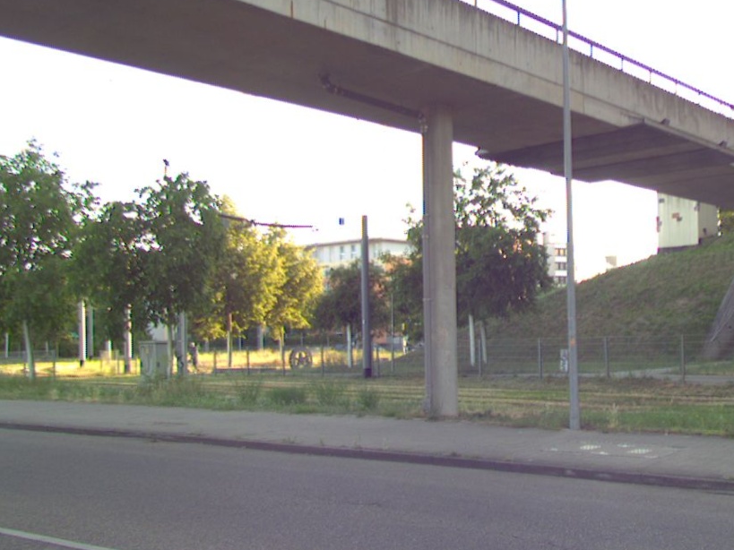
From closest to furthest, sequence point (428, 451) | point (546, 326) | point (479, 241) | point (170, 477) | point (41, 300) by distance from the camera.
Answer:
point (170, 477)
point (428, 451)
point (41, 300)
point (479, 241)
point (546, 326)

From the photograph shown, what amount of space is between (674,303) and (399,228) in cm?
1369

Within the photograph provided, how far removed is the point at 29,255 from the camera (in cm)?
3053

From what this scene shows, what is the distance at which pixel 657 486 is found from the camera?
9468 millimetres

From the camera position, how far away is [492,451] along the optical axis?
11982mm

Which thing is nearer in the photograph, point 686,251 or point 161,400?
point 161,400

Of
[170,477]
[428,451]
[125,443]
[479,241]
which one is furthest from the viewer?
[479,241]

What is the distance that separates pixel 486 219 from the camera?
36.0 metres

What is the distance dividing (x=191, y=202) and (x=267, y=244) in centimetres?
3708

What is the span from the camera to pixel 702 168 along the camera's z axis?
77.1 ft

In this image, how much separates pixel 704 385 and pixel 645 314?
16416 millimetres

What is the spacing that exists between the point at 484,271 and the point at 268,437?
1928 centimetres

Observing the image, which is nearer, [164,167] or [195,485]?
[195,485]

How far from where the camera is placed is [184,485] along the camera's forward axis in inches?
396

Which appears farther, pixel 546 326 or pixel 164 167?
pixel 546 326

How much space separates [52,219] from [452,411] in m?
16.7

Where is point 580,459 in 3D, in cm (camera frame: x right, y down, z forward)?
(271, 227, 1100)

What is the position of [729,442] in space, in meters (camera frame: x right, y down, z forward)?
(5.06, 2.25, 11.91)

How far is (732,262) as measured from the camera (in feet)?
135

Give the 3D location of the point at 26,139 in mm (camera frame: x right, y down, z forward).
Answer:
(-10334, -4006, 29013)

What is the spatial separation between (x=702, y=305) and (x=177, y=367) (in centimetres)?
2364

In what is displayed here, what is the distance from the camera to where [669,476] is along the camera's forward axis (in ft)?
31.3

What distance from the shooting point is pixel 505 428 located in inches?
579
